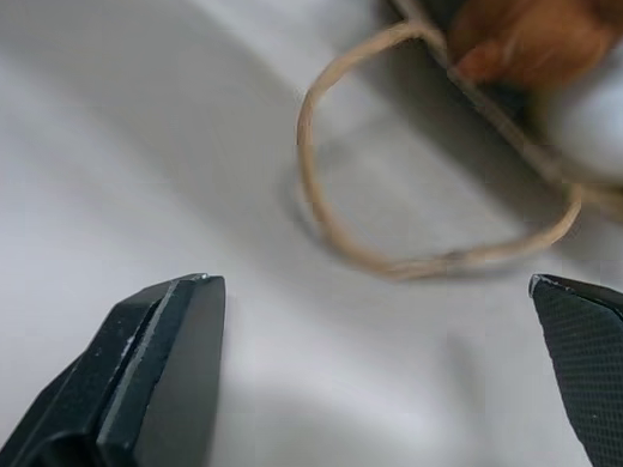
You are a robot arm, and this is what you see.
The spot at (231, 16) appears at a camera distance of 182 mm.
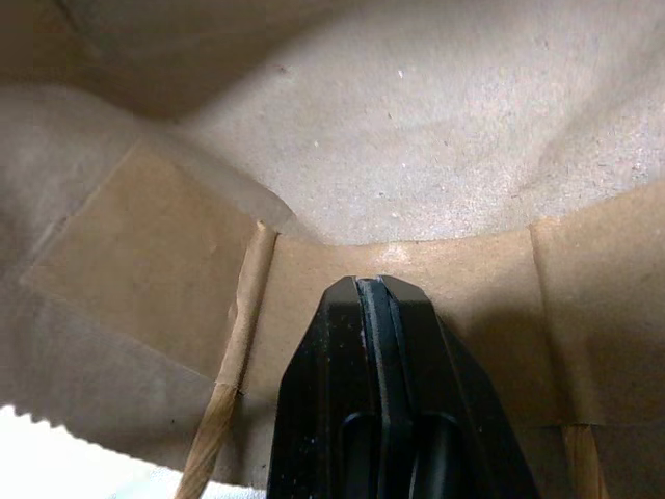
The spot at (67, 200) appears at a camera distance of 89 mm.
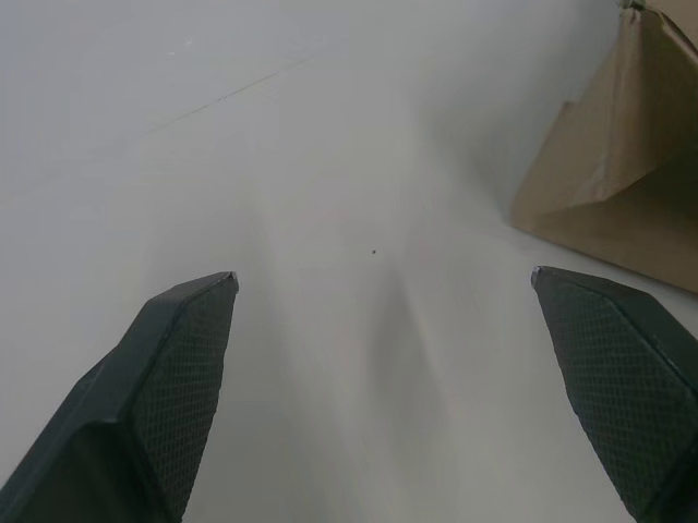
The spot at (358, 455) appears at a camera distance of 144 mm.
